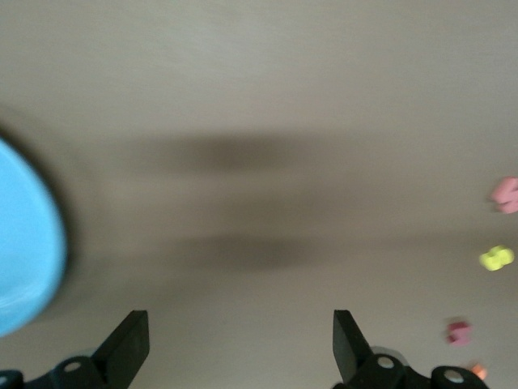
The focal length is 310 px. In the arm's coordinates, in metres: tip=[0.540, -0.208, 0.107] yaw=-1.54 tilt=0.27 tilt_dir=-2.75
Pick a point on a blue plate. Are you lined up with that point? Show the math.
Blue plate: pixel (33, 237)
Spot straight below the gripper: (236, 225)
Offset right in the picture ≈ -0.160 m
Offset up in the picture ≈ 0.007 m, ignoring height (the point only appears below the landing spot because of the viewpoint)
Picture right, in the arm's axes = (cos(yaw), sin(yaw)) = (cos(-1.54), sin(-1.54)) = (0.031, -1.000)
Picture up, in the arm's axes = (-sin(yaw), cos(yaw)) = (1.000, 0.031)
Move = offset right · picture right + offset up · picture up = -0.160 · (0.031, -1.000) + 0.007 · (1.000, 0.031) = (0.002, 0.160) m
New position = tip + move = (0.540, -0.208) + (0.002, 0.160) = (0.542, -0.048) m
Distance to move = √(0.002² + 0.160²) = 0.160 m
Lined up (within 0.02 m)? 0.160 ≥ 0.02, so no
